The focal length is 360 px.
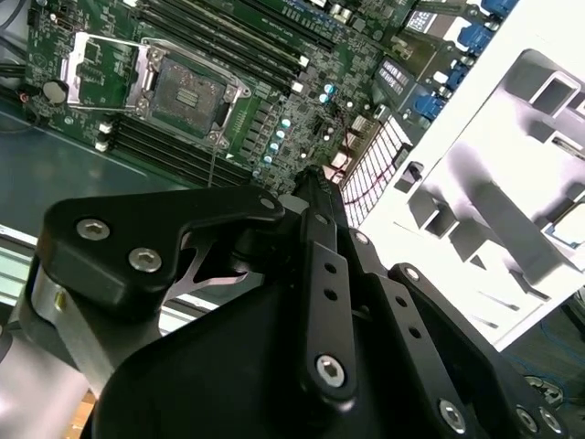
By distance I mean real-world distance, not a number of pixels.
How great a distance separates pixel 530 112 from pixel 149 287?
0.394 m

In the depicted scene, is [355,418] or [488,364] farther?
[488,364]

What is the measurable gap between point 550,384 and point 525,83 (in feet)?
7.177

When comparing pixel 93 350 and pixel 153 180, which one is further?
pixel 153 180

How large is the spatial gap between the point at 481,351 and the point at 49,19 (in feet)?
1.280

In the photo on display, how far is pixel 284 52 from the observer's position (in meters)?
0.310

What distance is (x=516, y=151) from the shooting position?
1.197 feet

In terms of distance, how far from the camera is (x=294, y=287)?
0.301ft

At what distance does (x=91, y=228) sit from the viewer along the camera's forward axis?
0.075m

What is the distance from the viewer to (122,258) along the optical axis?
0.072 metres

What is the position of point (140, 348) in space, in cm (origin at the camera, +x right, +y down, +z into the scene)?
(-2.7, 2.4, 6.4)

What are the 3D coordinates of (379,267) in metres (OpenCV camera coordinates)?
(0.029, 0.017, 0.118)

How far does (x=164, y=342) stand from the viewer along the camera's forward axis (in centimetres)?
6.5

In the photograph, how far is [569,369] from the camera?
1831 mm

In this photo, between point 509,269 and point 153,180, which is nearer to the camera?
point 153,180

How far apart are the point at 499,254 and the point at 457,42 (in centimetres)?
31.4

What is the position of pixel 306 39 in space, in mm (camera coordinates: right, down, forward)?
(13, -149, 305)

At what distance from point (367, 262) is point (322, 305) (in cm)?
4.1

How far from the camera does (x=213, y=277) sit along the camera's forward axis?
10.5 centimetres

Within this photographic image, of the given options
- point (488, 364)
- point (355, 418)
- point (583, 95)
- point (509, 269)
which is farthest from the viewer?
point (509, 269)

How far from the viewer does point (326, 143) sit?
1.156 feet

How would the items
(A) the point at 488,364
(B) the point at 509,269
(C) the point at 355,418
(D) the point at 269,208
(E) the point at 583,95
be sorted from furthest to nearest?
(B) the point at 509,269, (E) the point at 583,95, (D) the point at 269,208, (A) the point at 488,364, (C) the point at 355,418

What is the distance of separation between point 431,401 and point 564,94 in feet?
1.116
